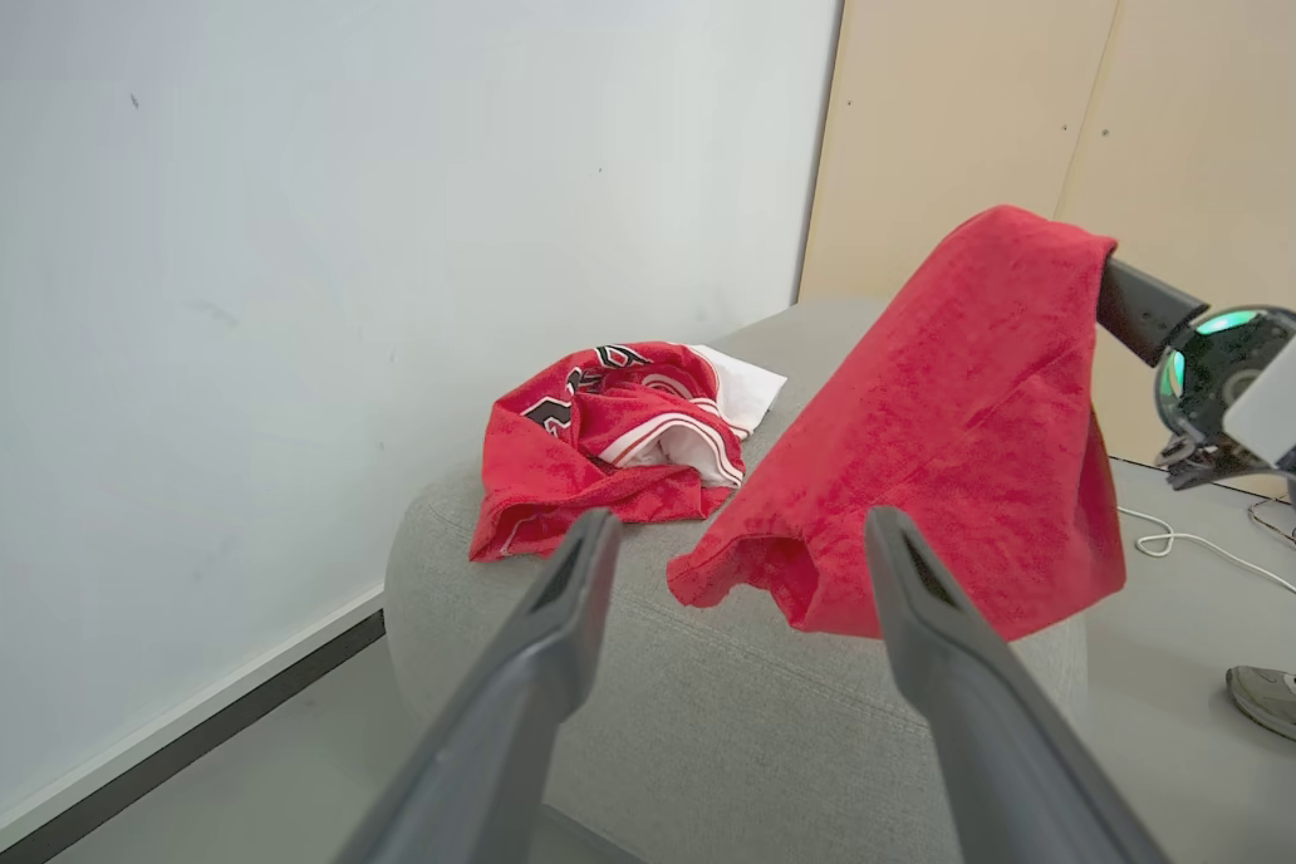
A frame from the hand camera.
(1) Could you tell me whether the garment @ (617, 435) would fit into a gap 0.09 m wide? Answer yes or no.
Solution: No
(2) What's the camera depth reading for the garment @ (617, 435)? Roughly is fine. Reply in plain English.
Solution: The depth of the garment @ (617, 435) is 0.45 m.
